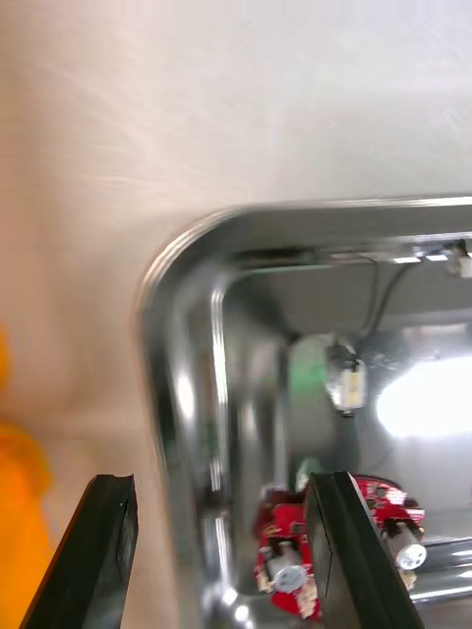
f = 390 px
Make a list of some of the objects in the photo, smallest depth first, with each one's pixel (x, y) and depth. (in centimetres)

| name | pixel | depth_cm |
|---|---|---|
| metal tray | [239, 314] | 15.6 |
| small white connector | [346, 380] | 16.1 |
| small white connector | [264, 584] | 19.2 |
| red circuit board | [281, 516] | 19.3 |
| small white connector | [307, 598] | 20.3 |
| small white connector | [408, 577] | 20.9 |

